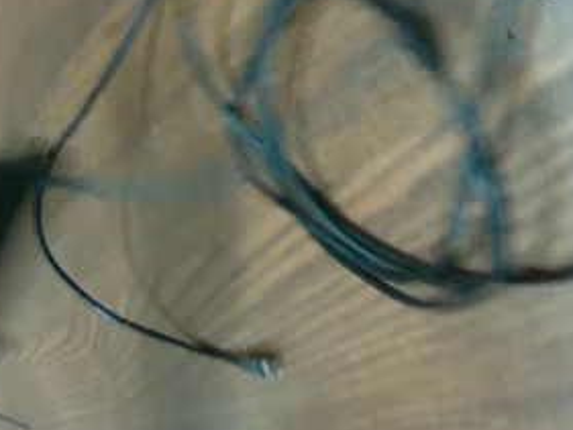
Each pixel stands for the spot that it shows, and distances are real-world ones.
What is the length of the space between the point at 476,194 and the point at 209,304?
20.9 centimetres

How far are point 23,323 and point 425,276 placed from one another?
1.721ft

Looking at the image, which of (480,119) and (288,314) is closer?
(480,119)

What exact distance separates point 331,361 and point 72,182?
275 mm

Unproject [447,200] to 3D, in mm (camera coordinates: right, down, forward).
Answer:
(64, -6, 262)

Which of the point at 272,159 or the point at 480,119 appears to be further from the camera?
the point at 272,159

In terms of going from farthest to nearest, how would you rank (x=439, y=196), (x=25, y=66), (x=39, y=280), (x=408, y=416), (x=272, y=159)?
(x=39, y=280)
(x=25, y=66)
(x=272, y=159)
(x=408, y=416)
(x=439, y=196)

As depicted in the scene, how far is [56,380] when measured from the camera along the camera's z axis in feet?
2.13

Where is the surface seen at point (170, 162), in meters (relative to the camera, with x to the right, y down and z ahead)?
(-0.071, -0.033, 0.403)

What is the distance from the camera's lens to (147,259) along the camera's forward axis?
455mm

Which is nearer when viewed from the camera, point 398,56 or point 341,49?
point 398,56

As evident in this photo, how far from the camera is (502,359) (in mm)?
263

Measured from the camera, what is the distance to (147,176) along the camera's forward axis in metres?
0.43

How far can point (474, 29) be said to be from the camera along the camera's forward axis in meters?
0.23

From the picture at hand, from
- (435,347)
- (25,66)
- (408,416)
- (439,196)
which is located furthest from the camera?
(25,66)

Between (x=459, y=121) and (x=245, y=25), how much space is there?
0.416 ft

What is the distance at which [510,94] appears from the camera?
0.757ft

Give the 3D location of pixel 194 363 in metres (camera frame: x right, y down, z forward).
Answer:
(-0.060, 0.097, 0.442)

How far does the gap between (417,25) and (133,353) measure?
0.35 m

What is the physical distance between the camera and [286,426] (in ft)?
1.26

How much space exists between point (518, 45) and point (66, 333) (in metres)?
0.49

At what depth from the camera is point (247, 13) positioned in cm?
32.0

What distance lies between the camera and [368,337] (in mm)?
316
